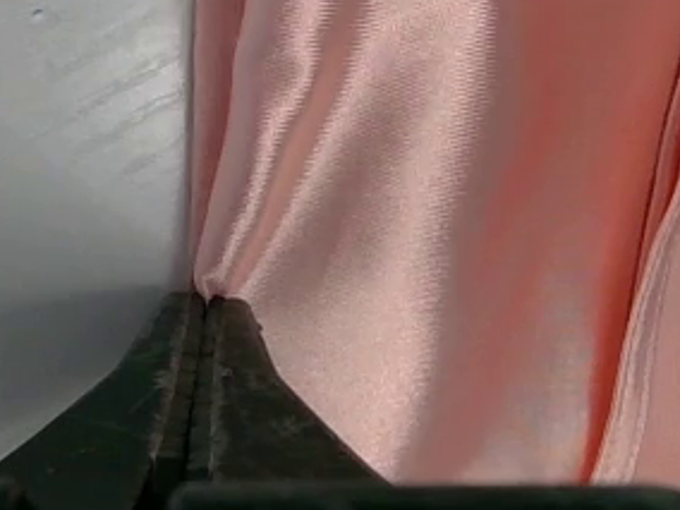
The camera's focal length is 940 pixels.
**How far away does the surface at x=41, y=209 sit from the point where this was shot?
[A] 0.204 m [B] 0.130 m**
[B]

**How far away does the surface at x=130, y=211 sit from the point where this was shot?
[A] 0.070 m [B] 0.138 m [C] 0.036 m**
[B]

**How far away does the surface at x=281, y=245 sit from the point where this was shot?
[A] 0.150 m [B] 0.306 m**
[A]

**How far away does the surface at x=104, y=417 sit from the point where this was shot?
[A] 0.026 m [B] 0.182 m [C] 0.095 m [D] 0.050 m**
[C]

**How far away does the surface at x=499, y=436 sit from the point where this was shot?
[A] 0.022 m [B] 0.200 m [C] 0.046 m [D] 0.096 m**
[B]

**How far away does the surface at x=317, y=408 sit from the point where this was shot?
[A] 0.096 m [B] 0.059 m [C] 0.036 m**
[A]

